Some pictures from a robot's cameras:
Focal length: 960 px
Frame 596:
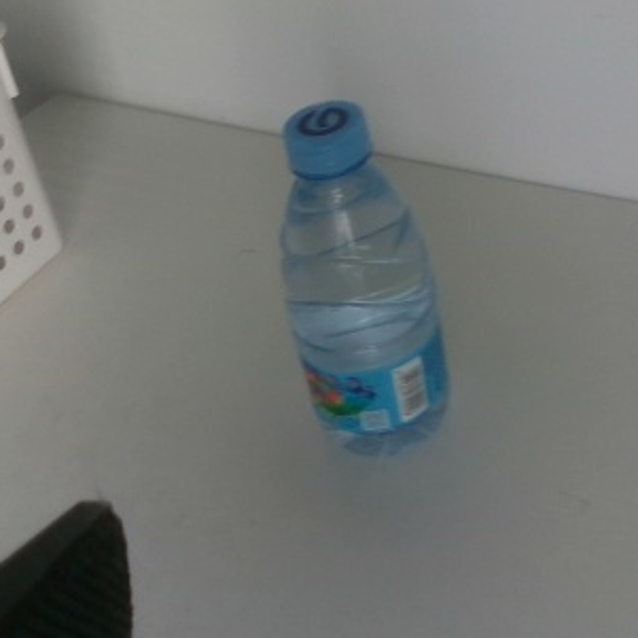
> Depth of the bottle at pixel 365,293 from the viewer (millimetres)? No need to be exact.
385 millimeters
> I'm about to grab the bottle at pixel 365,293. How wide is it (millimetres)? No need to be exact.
61 millimeters
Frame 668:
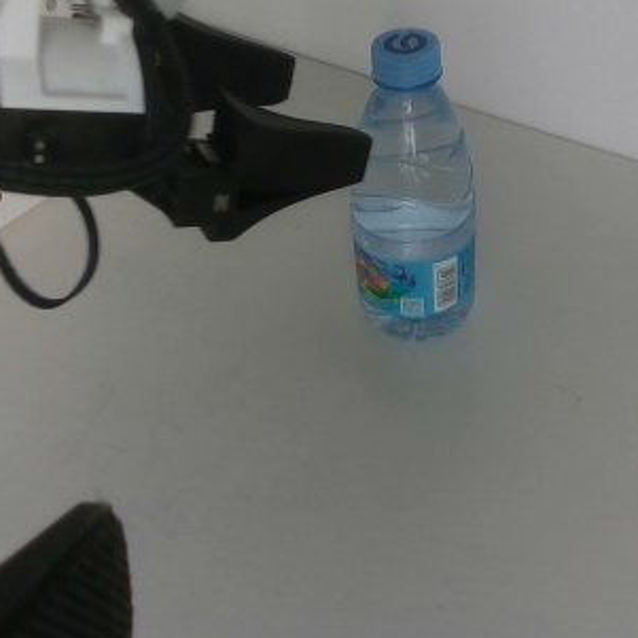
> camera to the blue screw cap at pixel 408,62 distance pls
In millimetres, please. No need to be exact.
425 millimeters
